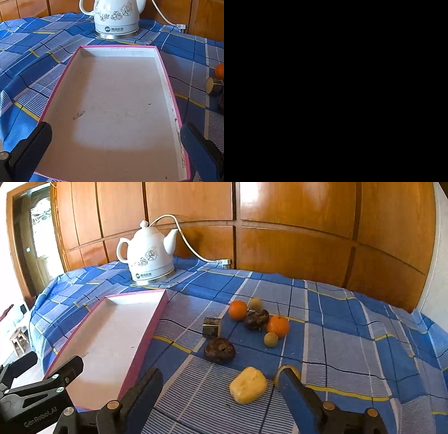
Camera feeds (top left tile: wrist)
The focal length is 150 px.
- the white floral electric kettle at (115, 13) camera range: 40.4 centimetres
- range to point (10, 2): 87.0 centimetres
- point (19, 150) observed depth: 7.2 centimetres
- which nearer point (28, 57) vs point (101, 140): point (101, 140)
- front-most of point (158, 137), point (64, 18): point (158, 137)
